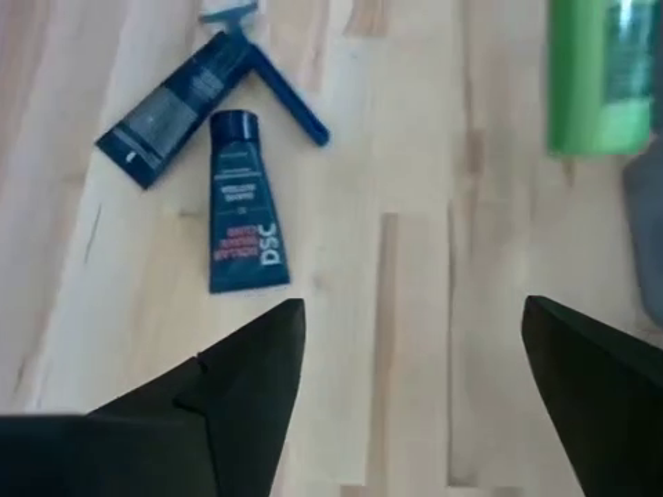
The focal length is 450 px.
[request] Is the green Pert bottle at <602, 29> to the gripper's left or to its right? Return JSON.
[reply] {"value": "right"}
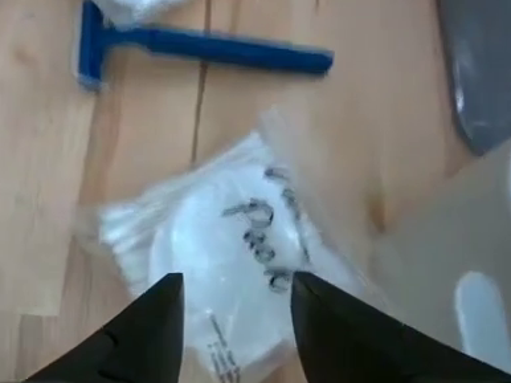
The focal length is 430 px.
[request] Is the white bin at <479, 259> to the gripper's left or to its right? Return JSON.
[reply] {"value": "right"}
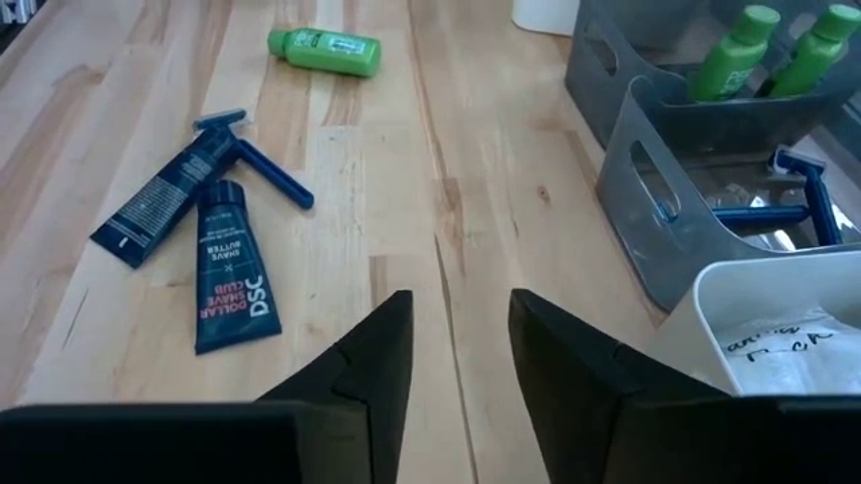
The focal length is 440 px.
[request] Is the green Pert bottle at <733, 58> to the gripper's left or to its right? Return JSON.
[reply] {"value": "right"}
